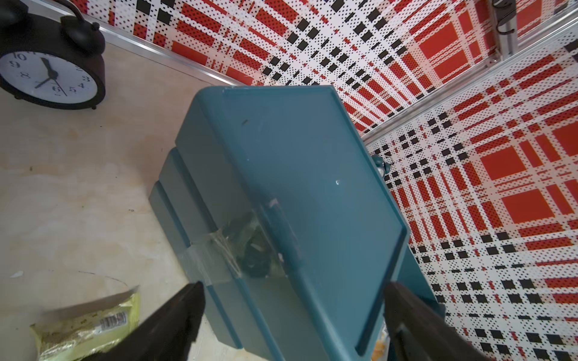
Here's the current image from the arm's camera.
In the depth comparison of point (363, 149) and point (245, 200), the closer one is point (245, 200).
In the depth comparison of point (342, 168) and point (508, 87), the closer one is point (342, 168).
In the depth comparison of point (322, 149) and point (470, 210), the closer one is point (322, 149).
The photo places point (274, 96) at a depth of 17.4 cm.
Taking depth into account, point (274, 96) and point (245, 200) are 9.0 cm apart.
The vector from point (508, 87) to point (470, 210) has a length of 33.8 cm.
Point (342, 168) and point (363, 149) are 6.3 cm apart.
